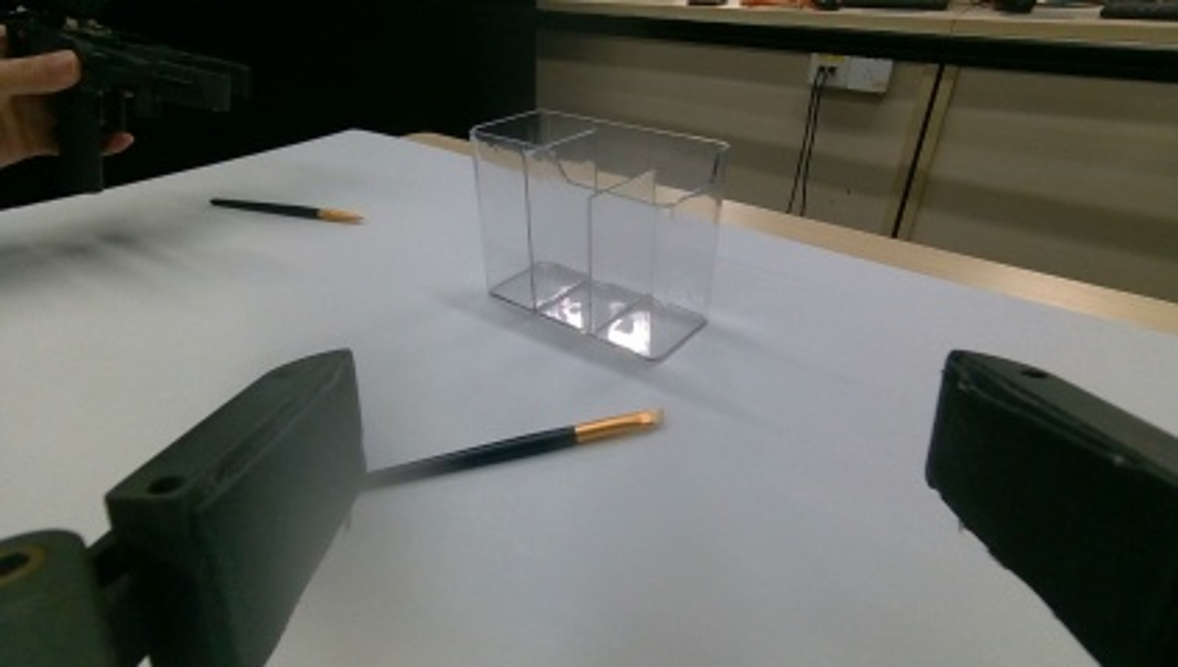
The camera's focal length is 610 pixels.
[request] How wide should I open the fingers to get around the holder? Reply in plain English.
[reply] Width-wise, the holder comes in at 13.3 centimetres.
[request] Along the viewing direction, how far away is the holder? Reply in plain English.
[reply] The distance from the camera to the holder is 29.3 centimetres.
